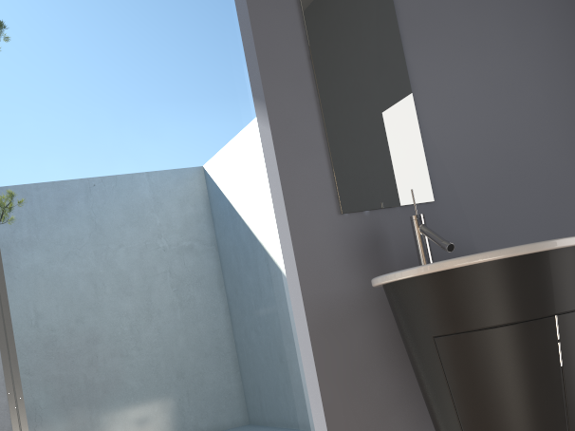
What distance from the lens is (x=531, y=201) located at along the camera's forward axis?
302 cm

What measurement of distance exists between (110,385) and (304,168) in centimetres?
91

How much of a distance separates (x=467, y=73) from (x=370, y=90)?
16.2 inches

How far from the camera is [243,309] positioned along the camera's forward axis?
2.67 meters

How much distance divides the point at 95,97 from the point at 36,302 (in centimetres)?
66

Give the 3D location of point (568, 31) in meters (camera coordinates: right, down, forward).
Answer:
(1.08, -0.70, 3.23)

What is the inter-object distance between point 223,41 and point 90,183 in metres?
0.67

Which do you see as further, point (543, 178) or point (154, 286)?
point (543, 178)

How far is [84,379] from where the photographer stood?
2.45m

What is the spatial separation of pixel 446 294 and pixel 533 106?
4.01ft

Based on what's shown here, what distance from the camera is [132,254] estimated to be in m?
2.58

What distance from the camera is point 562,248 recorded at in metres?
2.16

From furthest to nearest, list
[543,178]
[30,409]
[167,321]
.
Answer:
[543,178], [167,321], [30,409]

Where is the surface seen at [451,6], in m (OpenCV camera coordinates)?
(0.59, -0.75, 3.05)

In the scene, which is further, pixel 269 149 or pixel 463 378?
pixel 269 149

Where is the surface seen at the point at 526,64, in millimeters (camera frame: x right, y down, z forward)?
(885, -560, 3130)

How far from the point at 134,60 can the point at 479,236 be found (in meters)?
1.30

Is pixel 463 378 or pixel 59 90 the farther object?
pixel 59 90

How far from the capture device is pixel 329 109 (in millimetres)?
2780

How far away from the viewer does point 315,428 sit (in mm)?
2655

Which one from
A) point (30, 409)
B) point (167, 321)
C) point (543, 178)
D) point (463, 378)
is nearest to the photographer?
point (463, 378)

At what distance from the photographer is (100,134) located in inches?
103

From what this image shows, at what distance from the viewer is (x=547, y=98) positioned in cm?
314
